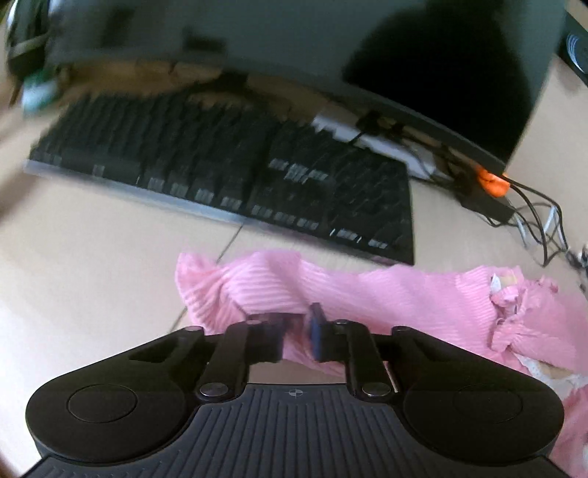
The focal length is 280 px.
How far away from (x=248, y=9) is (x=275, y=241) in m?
0.24

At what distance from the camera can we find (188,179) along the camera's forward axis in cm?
21.3

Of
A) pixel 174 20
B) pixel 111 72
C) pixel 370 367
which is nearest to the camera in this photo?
pixel 370 367

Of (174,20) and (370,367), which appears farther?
(174,20)

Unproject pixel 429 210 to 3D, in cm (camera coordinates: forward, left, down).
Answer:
(31.0, -16.5, -4.0)

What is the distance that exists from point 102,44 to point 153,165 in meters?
0.24

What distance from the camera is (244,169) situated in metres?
0.23

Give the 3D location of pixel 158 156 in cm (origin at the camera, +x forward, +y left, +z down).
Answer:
(21.8, 12.2, -7.8)

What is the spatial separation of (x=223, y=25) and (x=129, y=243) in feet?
0.77

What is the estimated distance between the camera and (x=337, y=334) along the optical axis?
98 millimetres

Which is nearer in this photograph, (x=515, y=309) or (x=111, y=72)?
(x=515, y=309)

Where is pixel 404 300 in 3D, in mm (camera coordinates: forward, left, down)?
(205, -87, 46)

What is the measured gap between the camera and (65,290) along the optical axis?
0.511 ft

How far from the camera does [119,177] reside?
0.21 meters

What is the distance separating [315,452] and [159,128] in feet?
0.93

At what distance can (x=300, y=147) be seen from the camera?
24.6cm

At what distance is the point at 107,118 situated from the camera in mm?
232

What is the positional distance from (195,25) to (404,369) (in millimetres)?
341

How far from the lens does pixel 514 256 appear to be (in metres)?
0.30

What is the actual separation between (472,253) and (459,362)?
0.27 meters

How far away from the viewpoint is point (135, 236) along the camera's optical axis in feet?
0.66

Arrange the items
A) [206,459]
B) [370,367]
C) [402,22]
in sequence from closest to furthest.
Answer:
[206,459] < [370,367] < [402,22]

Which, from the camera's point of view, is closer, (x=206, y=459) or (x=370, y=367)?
(x=206, y=459)
